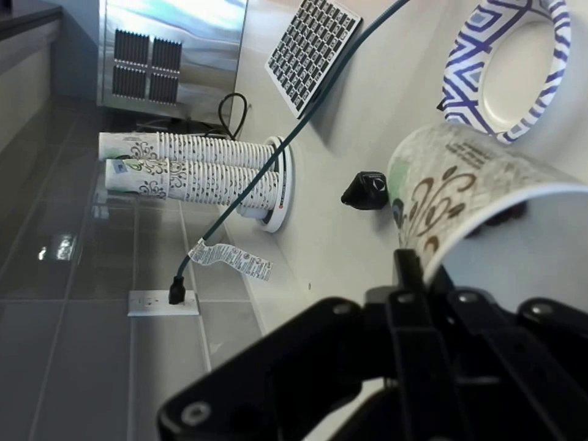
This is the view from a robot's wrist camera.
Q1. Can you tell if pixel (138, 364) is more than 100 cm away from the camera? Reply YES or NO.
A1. NO

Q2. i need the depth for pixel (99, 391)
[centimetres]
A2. Around 63.5 cm.

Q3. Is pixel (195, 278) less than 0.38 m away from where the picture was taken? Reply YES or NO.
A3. NO

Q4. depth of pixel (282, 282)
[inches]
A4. Looks like 38.3 in.

